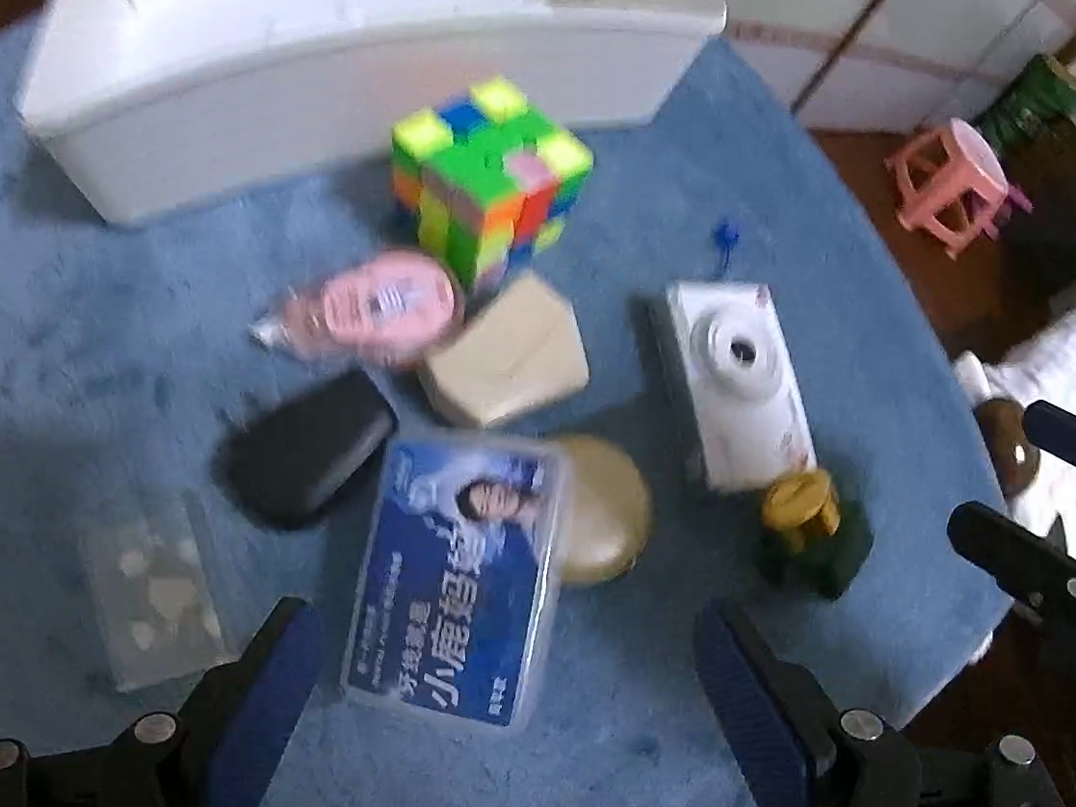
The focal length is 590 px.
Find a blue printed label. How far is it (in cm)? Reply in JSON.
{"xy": [458, 578], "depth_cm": 16.8}
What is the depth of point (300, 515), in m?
0.184
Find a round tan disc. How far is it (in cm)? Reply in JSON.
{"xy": [602, 506], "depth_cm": 20.6}
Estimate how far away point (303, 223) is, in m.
0.233
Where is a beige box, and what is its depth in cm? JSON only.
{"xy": [511, 356], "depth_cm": 20.7}
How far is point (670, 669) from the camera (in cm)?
21.1
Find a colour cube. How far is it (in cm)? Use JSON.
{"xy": [491, 178], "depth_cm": 19.2}
